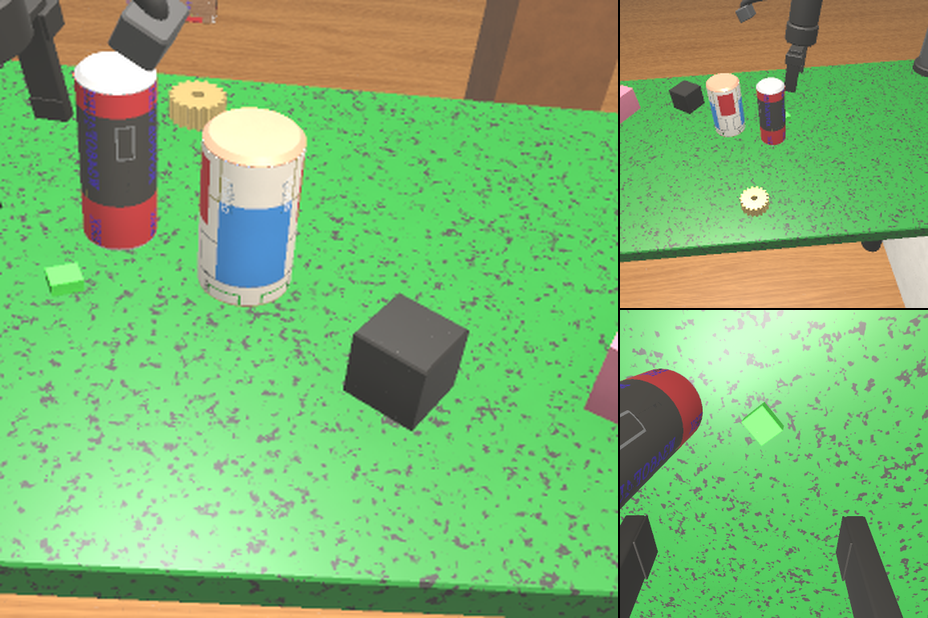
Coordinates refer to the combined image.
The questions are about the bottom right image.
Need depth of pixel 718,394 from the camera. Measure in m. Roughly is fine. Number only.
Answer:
0.22
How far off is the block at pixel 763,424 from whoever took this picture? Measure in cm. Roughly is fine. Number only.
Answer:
21
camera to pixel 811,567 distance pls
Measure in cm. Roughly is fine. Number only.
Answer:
28
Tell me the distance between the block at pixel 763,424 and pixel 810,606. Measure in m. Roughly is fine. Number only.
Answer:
0.19
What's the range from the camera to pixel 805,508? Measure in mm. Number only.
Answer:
249
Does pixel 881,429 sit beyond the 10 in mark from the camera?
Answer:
No.
